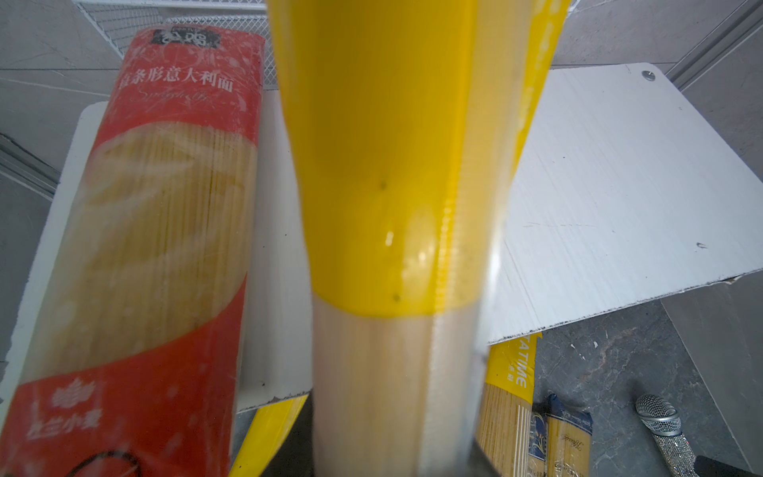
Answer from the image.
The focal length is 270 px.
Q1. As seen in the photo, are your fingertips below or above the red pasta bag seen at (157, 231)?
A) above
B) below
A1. B

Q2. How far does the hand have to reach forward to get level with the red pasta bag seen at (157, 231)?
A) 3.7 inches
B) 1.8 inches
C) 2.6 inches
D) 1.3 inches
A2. B

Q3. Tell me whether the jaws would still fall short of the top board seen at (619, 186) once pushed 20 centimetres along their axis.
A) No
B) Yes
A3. A

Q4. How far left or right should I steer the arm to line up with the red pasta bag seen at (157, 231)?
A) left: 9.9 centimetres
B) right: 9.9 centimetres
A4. A

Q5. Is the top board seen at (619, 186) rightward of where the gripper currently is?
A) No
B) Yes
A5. B

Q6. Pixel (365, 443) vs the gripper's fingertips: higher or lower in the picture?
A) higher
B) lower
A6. B

